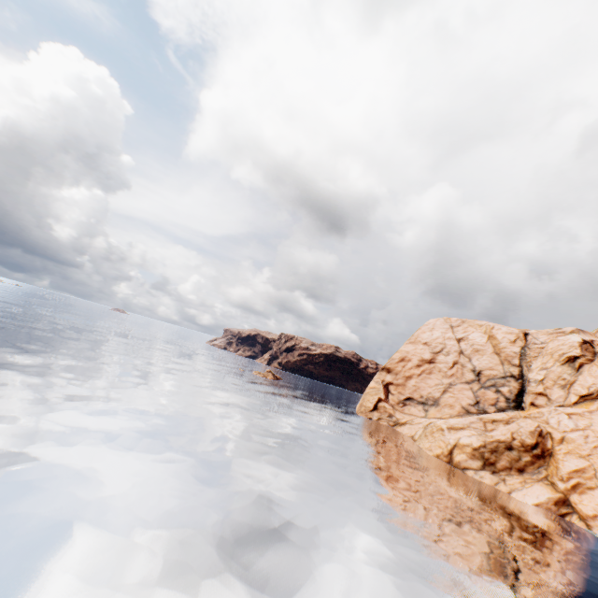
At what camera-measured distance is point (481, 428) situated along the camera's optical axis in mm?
41344

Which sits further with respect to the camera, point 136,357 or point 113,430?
point 136,357

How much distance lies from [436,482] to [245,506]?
884 inches

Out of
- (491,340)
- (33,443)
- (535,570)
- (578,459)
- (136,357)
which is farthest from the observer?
(491,340)

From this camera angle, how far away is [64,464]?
14703 mm

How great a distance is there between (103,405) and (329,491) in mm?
18942

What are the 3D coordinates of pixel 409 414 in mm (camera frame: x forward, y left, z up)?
(62594, -23179, -24157)

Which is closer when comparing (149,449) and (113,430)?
(149,449)

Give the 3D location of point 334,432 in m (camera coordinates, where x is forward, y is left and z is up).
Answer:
(38.38, -4.50, -17.09)

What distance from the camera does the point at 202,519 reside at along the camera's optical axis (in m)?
13.5

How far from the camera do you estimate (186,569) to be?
10570mm

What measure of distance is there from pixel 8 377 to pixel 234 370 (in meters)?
52.1

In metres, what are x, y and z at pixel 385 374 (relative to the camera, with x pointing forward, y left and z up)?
(70.44, -20.36, -17.72)

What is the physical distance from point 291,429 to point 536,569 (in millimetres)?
22009

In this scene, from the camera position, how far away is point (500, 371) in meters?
60.0

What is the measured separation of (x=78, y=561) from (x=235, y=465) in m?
11.2

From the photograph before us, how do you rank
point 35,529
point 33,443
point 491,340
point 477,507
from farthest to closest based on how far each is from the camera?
point 491,340 > point 477,507 > point 33,443 > point 35,529

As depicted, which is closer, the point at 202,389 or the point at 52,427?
the point at 52,427

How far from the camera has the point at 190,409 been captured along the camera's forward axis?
30125mm

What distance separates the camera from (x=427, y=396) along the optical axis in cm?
6419

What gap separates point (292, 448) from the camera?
27.4 metres

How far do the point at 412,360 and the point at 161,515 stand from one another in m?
66.7

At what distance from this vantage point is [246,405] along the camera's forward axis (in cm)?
3969
